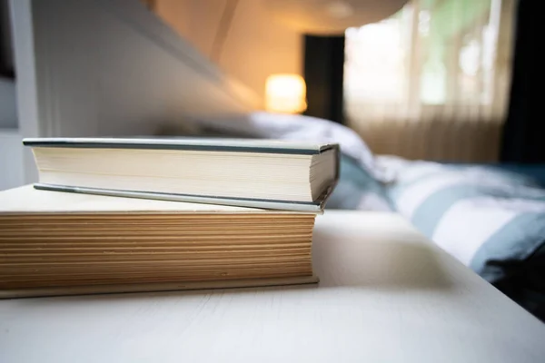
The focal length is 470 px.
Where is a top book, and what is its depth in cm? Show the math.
Pixel: (192, 171)
Edge pixels: (36, 162), (336, 176)
Apparent size = √((336 - 36)² + (176 - 162)²) = 300 px
Real size ≈ 21.0 cm
Depth = focal length × real size / apparent size = 470 × 21.0 / 300 = 32.9 cm
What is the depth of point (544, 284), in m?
0.451
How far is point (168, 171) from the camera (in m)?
0.334
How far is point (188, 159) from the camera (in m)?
0.331
